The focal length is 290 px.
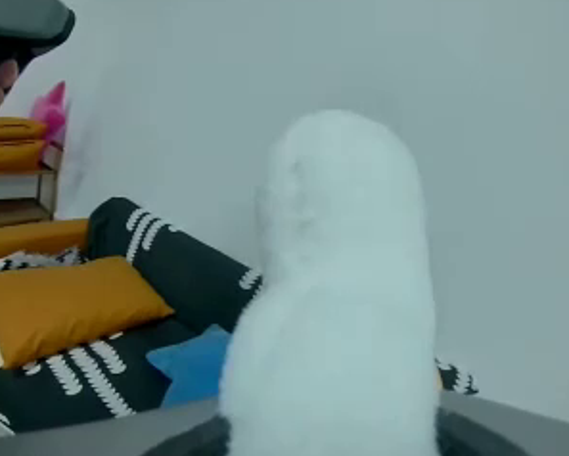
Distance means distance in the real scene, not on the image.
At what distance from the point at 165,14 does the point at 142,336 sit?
1.263m

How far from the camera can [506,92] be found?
0.568 meters

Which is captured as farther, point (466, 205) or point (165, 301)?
point (165, 301)

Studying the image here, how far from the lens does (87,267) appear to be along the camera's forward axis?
0.918 m

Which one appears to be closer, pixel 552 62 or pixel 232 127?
pixel 552 62

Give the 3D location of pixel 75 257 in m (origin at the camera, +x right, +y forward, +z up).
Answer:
(-0.844, 1.074, -0.109)

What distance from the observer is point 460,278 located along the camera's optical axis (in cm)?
66.7

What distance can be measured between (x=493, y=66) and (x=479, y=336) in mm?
738

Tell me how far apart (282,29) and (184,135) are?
1.653ft

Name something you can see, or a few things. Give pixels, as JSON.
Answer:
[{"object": "white pillow", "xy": [334, 315]}]

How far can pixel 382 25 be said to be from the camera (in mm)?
701

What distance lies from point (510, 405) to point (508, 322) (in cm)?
28.4

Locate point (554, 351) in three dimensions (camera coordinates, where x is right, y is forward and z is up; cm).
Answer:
(73.6, 54.8, -34.5)

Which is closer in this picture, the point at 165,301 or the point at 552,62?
the point at 552,62

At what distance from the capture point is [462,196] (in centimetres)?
64.9

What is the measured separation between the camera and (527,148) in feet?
1.830

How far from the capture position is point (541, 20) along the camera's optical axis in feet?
1.610

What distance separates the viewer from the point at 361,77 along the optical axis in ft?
2.446
